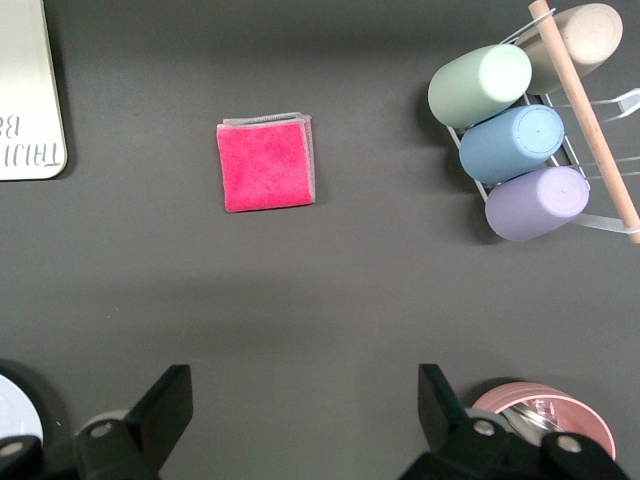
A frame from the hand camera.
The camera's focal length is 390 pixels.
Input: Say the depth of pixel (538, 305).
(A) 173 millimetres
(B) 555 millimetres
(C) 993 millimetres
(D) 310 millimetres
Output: B
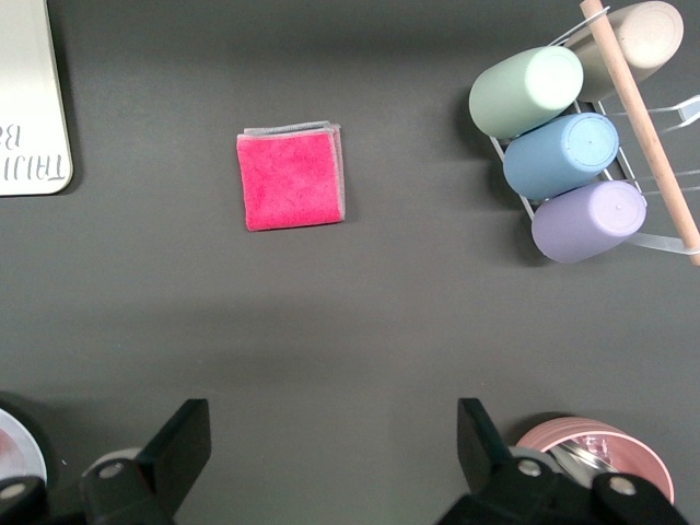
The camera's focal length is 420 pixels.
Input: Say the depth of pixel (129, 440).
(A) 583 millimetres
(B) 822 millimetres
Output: A
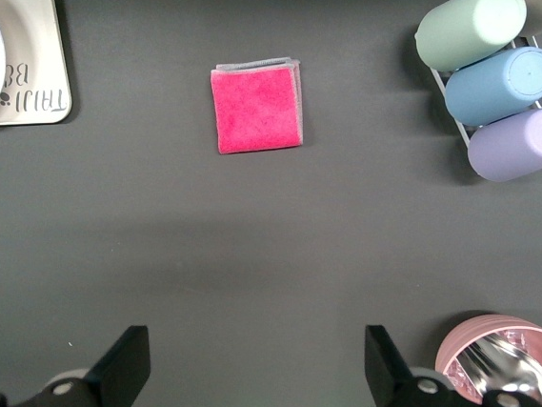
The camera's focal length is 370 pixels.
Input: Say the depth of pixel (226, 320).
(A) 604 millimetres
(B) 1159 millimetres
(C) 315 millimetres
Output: A
